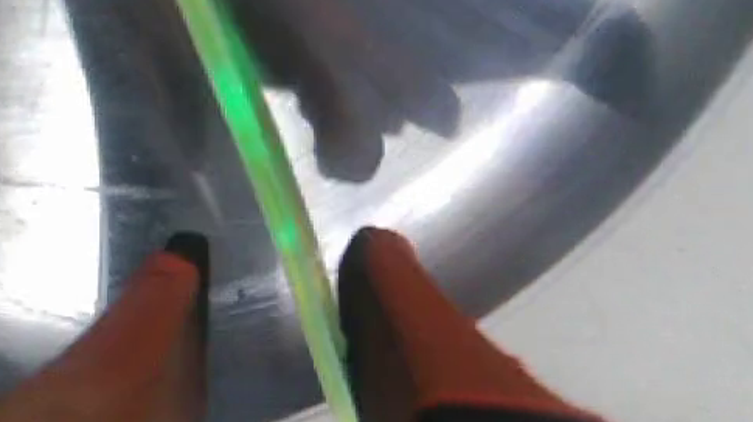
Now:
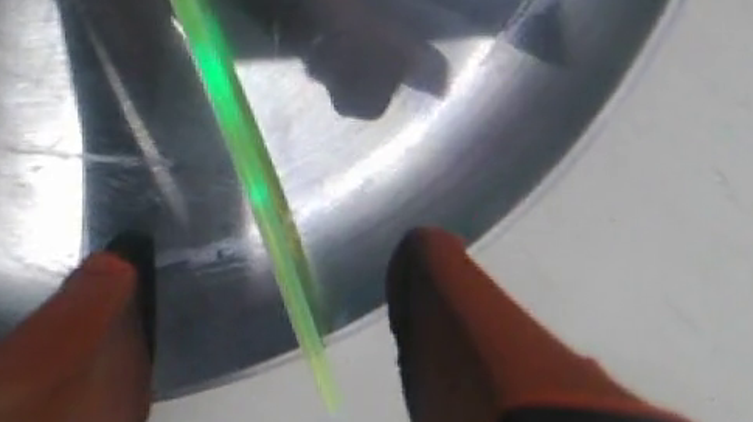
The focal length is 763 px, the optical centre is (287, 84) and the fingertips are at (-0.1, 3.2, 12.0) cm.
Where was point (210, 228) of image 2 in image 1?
[231, 265]
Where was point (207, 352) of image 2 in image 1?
[227, 403]
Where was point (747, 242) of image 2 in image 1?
out of view
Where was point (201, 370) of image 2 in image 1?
out of view
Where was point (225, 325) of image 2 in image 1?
[249, 371]
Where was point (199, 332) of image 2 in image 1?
[219, 380]
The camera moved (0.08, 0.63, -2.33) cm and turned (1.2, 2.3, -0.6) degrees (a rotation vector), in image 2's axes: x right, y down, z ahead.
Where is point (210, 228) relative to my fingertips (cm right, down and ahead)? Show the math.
Match in image 1: (231, 265)
Lens distortion: small
With the camera's turn undone = (231, 265) rotated by (-1.2, -2.3, 0.6) degrees = (198, 282)
Shift in y = 282 − 228 = 54 px
Pixels from centre = 282 − 84 = 198 px
Depth = (focal length × move down − pixels from centre × move ahead) ÷ shift = (763 × 0.63 − 198 × (-2.33)) ÷ 54 = (480.69 − (-461.34)) ÷ 54 = 942.03 ÷ 54 = 17.4 cm
Right of the camera = (x − centre x) × depth ÷ focal length = (210 − 287) × 17.4 ÷ 763 = -1.8 cm
Down from the camera = (y − centre y) × depth ÷ focal length = (228 − 84) × 17.4 ÷ 763 = 3.3 cm
From the fingertips = (right, down, depth) − fingertips = (-1.8, 3.3, 17.4) − (-0.1, 3.2, 12.0) = (-1.7, 0.1, 5.4) cm
Between the fingers? no
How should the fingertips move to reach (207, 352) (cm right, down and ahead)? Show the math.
Match in image 1: (227, 403)
Lens distortion: small
With the camera's turn undone = (227, 403) rotated by (-1.2, -2.3, 0.6) degrees = (192, 422)
Shift in y = 422 − 352 = 70 px
Pixels from centre = 422 − 84 = 338 px
Depth = (focal length × move down − pixels from centre × move ahead) ÷ shift = (763 × 0.63 − 338 × (-2.33)) ÷ 70 = (480.69 − (-787.54)) ÷ 70 = 1268.23 ÷ 70 = 18.1 cm
Right of the camera = (x − centre x) × depth ÷ focal length = (207 − 287) × 18.1 ÷ 763 = -1.9 cm
Down from the camera = (y − centre y) × depth ÷ focal length = (352 − 84) × 18.1 ÷ 763 = 6.4 cm
From the fingertips = (right, down, depth) − fingertips = (-1.9, 6.4, 18.1) − (-0.1, 3.2, 12.0) = (-1.8, 3.2, 6.1) cm
Between the fingers? no
